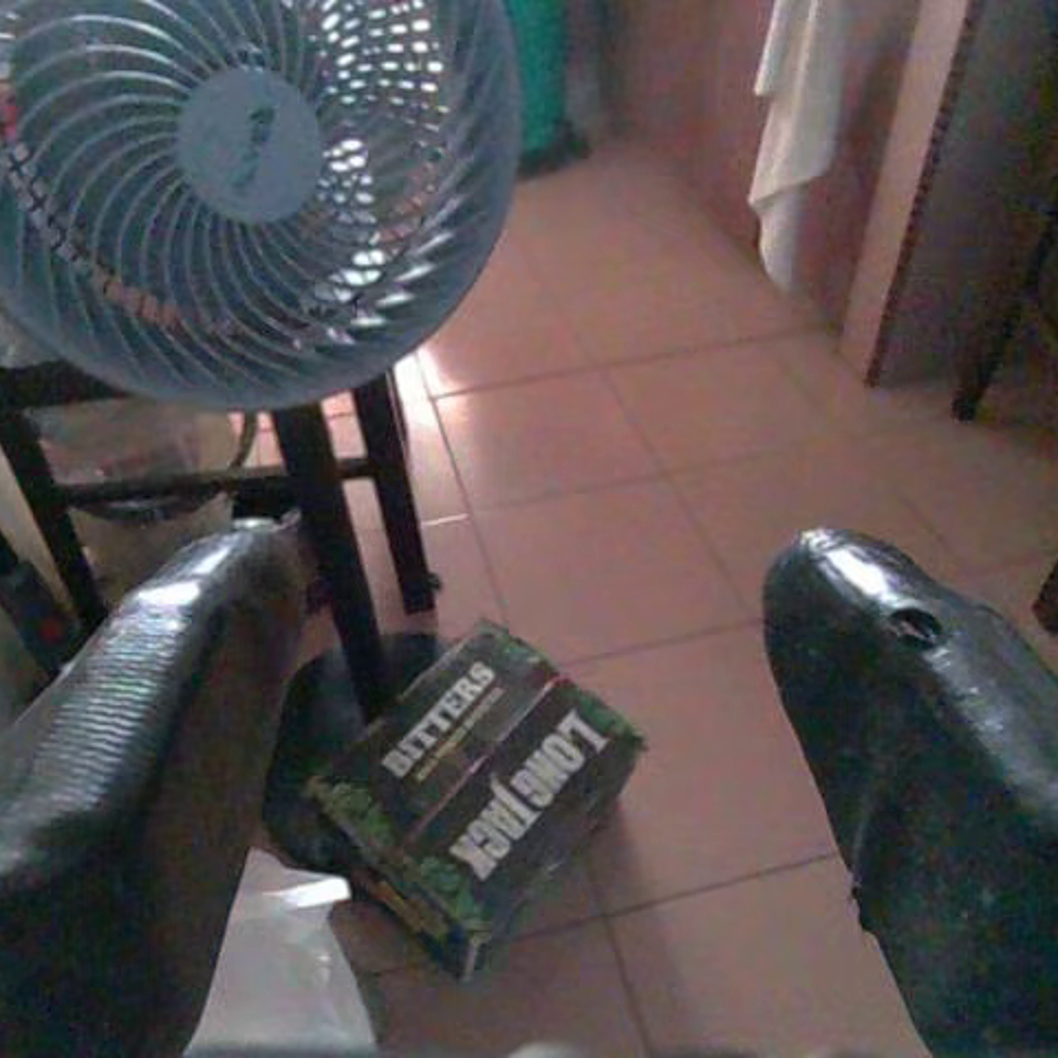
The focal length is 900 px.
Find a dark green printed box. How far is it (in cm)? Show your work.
Position in the image: (474, 796)
Edge pixels: (375, 896), (564, 677)
Size in pixels = sqrt((564 - 375)^2 + (896 - 677)^2) = 289 px
True size: about 23.4 cm
Distance from the camera = focal length * true size / size in pixels = 900 * 23.4 / 289 = 72.9 cm
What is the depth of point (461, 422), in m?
1.182
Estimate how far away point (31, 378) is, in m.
0.744
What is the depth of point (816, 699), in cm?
8.9
